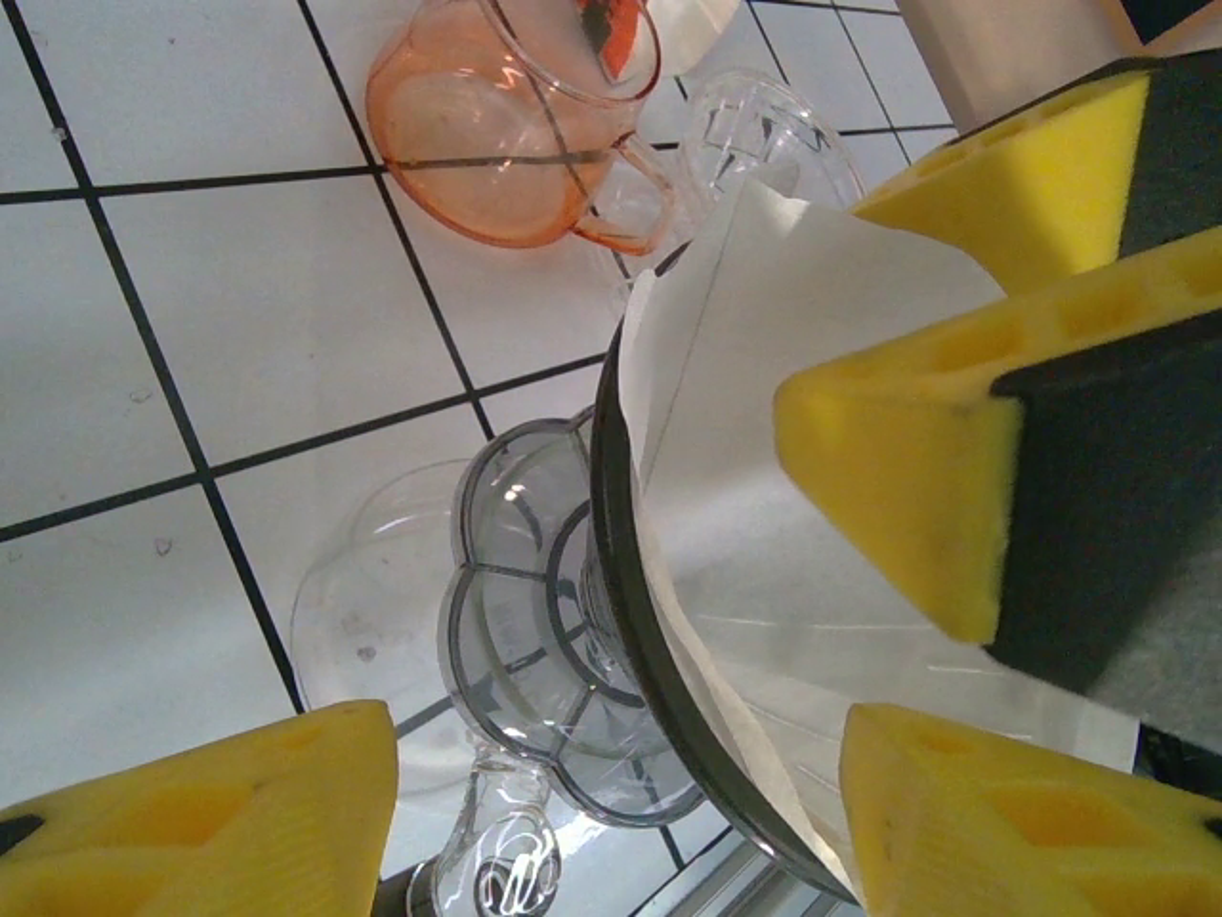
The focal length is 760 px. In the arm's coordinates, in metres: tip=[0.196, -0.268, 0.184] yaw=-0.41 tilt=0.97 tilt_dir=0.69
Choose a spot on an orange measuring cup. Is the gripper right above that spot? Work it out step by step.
Orange measuring cup: at (503, 104)
Spot straight below the gripper: (618, 737)
Offset right in the picture ~ 0.047 m (as if seen from straight overhead; perspective puts the point's pixel left of the landing spot)
Offset up in the picture ~ 0.275 m
Picture right, in the arm's axes = (cos(yaw), sin(yaw)) = (cos(-0.41), sin(-0.41)) = (0.917, -0.399)
Picture up, in the arm's axes = (-sin(yaw), cos(yaw)) = (0.399, 0.917)
Move = offset right * picture right + offset up * picture up = 0.047 * (0.917, -0.399) + 0.275 * (0.399, 0.917) = (0.153, 0.233) m
Goal = tip + move = (0.196, -0.268) + (0.153, 0.233) = (0.349, -0.035) m
Length of the move = sqrt(0.153**2 + 0.233**2) = 0.279 m
Lined up (within 0.02 m)? 0.279 >= 0.02, so no
